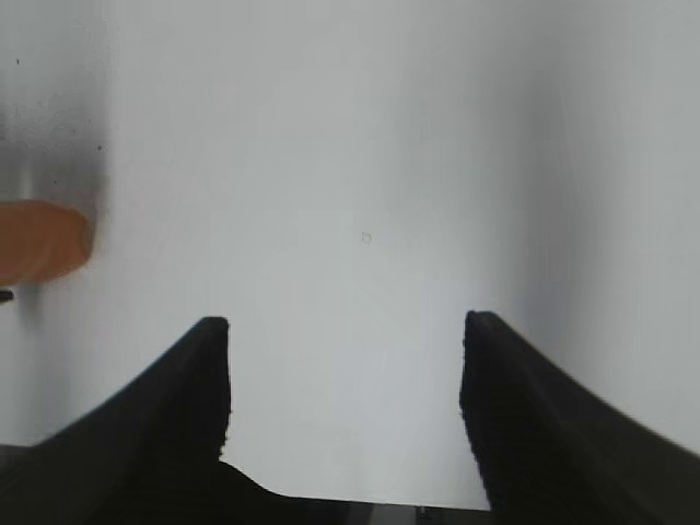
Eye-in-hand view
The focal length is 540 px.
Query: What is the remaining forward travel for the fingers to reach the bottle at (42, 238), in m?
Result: 0.23 metres
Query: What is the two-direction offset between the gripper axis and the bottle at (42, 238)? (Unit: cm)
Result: left: 20 centimetres, then down: 7 centimetres
